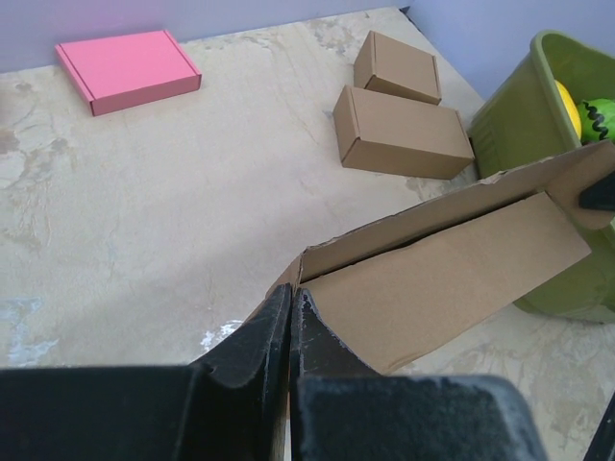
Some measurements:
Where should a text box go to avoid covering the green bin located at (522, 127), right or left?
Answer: Left.
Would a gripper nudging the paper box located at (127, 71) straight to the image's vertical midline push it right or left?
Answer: Right.
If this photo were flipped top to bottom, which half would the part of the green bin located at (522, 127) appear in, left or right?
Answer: Right.
